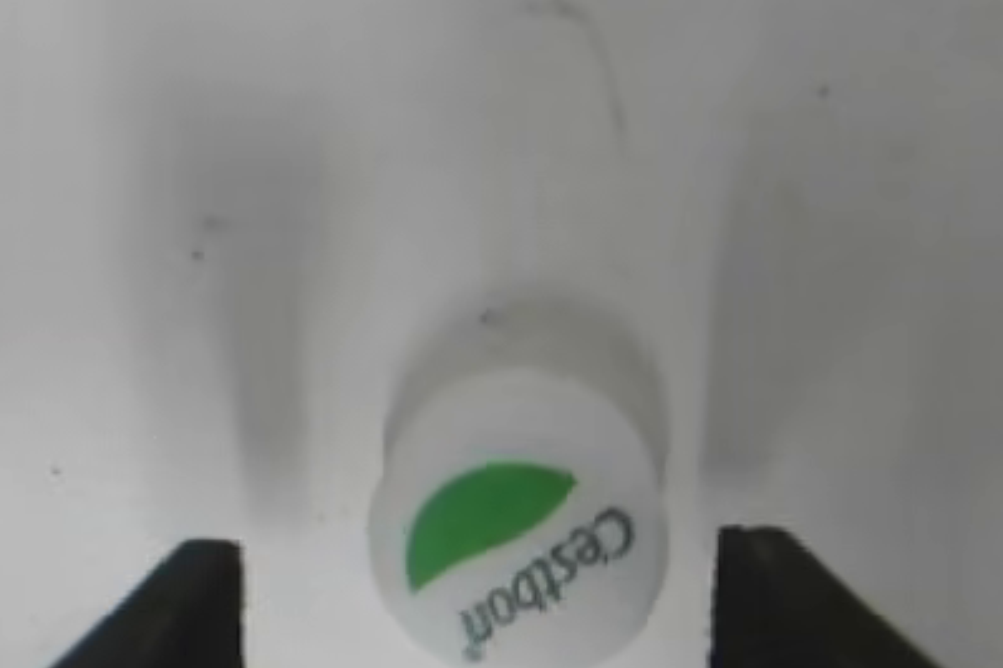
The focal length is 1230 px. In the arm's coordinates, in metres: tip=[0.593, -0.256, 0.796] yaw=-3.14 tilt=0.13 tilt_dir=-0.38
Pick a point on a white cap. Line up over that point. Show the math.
White cap: at (517, 525)
Spot straight below the gripper: (482, 615)
Offset right in the image ≈ 0.004 m
Offset up in the image ≈ 0.011 m
Image right, in the arm's axes = (cos(yaw), sin(yaw)) = (cos(-3.14), sin(-3.14)) = (-1.000, -0.002)
Image up, in the arm's axes = (-sin(yaw), cos(yaw)) = (0.002, -1.000)
Move = offset right × image right + offset up × image up = 0.004 × (-1.000, -0.002) + 0.011 × (0.002, -1.000) = (-0.004, -0.011) m
New position = tip + move = (0.593, -0.256) + (-0.004, -0.011) = (0.589, -0.267) m
Distance to move = √((-0.004)² + (-0.011)²) = 0.012 m
Lined up to begin with (within 0.02 m)? 0.012 < 0.02, so yes
